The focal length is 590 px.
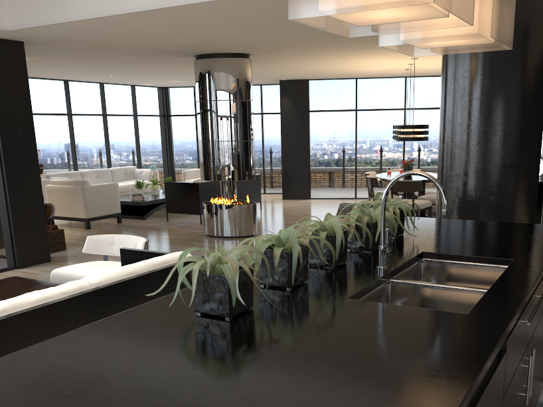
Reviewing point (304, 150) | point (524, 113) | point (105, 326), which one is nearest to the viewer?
point (105, 326)

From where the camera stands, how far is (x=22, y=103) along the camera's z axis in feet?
24.7

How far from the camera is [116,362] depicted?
153 cm

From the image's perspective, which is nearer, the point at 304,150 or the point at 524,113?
the point at 524,113

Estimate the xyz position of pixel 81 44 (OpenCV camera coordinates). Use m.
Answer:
(-2.41, -1.99, 7.90)

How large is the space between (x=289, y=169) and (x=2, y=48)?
771 centimetres

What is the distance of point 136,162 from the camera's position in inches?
587

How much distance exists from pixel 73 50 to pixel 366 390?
811 cm

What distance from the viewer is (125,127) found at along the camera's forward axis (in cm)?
1458

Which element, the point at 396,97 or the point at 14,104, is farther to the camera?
the point at 396,97

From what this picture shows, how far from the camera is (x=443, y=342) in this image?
158 centimetres

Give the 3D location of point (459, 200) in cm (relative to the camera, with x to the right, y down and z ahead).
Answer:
(150, -3, 466)

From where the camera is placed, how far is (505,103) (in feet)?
14.8

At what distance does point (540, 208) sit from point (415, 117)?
15.8 feet

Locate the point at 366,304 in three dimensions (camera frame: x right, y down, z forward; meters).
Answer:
(0.32, 0.34, 1.97)

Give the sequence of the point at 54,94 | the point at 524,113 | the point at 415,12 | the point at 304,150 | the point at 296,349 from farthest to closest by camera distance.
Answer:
the point at 304,150
the point at 54,94
the point at 524,113
the point at 415,12
the point at 296,349

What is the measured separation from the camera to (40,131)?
12.6m

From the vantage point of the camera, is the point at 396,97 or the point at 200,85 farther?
the point at 396,97

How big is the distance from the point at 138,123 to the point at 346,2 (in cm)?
1335

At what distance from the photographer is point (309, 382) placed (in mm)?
1358

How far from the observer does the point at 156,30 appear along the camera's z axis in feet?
22.6

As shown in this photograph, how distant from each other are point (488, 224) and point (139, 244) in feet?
10.9

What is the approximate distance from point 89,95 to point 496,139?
10924 millimetres
